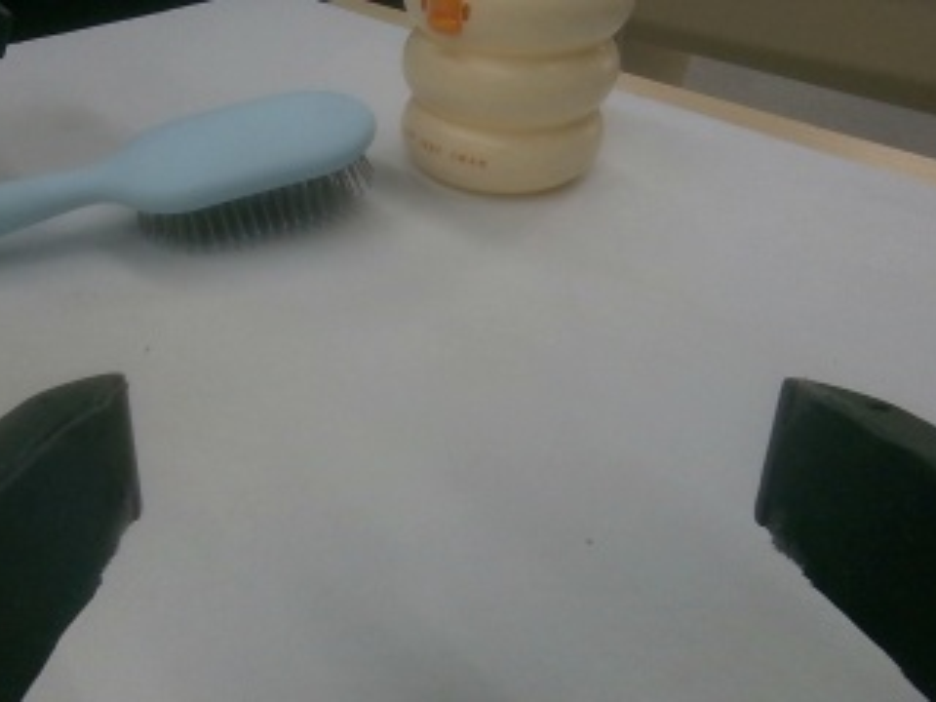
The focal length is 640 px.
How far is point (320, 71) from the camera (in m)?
0.45
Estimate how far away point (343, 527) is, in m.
0.18
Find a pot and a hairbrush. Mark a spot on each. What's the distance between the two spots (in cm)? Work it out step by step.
Pot: pixel (513, 100), depth ≈ 28.0 cm
Hairbrush: pixel (188, 162), depth ≈ 25.8 cm
Gap across the image ≈ 14.0 cm
Depth gap = 28.0 − 25.8 = 2.2 cm
Total distance = √(gap across the image² + depth gap²) = √(14.0² + 2.2²) = 14.2 cm
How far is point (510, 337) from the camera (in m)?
0.24
